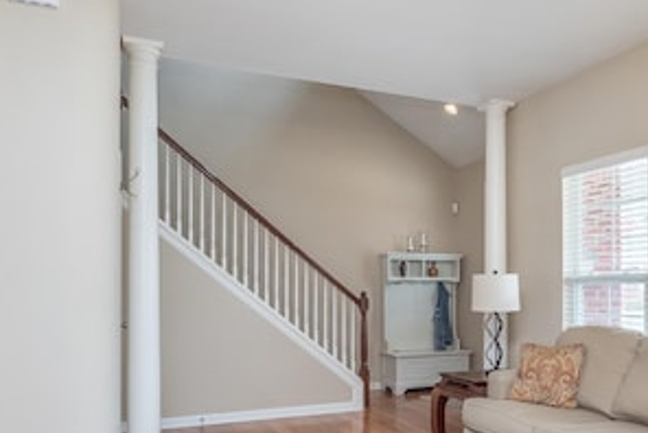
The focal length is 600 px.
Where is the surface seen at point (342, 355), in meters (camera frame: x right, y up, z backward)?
(0.21, -1.39, -5.82)

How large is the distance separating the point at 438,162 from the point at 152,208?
4325 mm

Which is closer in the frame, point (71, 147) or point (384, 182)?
point (71, 147)

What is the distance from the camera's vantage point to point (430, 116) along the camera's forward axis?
6.72m

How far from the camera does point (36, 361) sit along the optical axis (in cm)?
291

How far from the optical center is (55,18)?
314cm

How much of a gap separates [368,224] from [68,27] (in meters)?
4.32

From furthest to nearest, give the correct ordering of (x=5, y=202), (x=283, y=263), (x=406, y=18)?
(x=283, y=263) > (x=406, y=18) > (x=5, y=202)

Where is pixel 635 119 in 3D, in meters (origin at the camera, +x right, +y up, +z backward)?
(2.11, 0.65, -3.85)

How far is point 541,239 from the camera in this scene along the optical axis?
186 inches

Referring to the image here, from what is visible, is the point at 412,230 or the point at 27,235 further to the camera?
the point at 412,230

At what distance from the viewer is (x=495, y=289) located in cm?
444

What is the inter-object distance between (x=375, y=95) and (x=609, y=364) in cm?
443

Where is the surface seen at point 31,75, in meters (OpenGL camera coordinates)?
(-1.31, 0.62, -3.06)

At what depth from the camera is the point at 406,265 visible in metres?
6.75

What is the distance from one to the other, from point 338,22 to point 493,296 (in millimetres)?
2235

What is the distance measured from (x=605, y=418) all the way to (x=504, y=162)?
2.66 metres

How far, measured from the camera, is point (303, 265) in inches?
232

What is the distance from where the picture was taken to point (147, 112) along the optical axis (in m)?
4.00

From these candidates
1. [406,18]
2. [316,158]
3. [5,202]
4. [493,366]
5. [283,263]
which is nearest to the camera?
[5,202]

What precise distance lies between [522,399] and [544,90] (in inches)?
103

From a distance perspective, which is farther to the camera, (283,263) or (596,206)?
(283,263)

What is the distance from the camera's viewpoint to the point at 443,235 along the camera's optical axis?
285 inches
